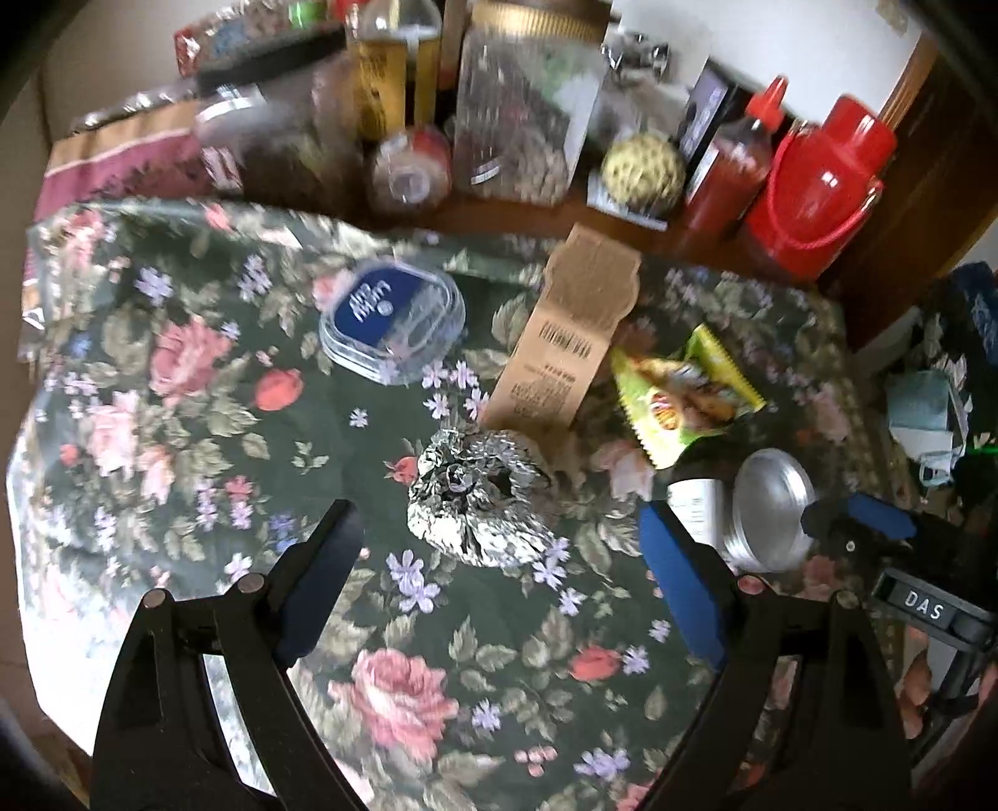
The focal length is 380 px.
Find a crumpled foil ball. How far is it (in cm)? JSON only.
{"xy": [478, 506], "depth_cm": 13.0}
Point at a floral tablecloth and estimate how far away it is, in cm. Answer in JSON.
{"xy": [188, 436], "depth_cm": 15.8}
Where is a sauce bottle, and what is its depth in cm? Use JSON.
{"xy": [730, 174], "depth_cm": 22.8}
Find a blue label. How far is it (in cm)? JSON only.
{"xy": [366, 304], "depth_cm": 19.1}
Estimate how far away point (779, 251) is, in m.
0.248
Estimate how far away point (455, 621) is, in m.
0.145
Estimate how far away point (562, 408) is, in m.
0.175
